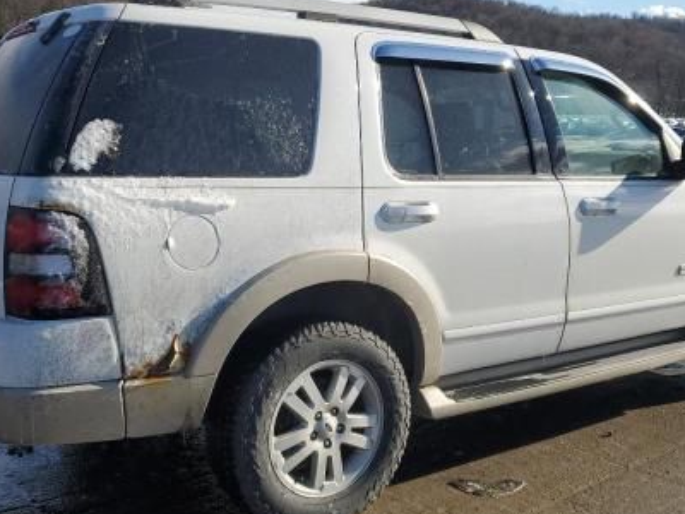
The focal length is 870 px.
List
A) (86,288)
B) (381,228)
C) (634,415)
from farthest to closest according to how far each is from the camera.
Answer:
(634,415)
(381,228)
(86,288)

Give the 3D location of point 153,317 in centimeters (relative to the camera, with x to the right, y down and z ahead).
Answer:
(-62, 20, 285)

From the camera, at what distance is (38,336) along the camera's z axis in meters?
2.68

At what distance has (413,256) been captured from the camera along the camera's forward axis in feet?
11.1

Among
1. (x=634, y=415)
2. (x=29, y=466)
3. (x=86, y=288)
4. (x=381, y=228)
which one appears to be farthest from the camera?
(x=634, y=415)

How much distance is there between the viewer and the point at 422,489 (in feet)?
12.2

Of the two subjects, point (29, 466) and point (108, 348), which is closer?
point (108, 348)

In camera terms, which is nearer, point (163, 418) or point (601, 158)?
point (163, 418)

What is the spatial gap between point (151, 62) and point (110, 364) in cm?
101

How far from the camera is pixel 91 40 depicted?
113 inches

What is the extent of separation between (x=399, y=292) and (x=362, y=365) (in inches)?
12.4

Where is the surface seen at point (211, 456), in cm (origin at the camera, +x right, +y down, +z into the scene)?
(-47, 72, 313)

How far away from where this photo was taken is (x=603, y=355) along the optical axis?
167 inches

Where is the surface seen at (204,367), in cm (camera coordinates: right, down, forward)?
(-46, 37, 293)

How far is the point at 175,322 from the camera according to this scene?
9.47 ft

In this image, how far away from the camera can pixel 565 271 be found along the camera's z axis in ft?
12.8

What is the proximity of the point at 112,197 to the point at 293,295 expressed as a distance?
0.77 m

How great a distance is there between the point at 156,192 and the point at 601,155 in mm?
2301

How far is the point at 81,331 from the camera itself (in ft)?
8.96

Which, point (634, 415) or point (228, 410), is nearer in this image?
point (228, 410)

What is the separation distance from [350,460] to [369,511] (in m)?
0.28

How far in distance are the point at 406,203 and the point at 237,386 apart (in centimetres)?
96

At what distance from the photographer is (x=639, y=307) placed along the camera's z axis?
4276mm
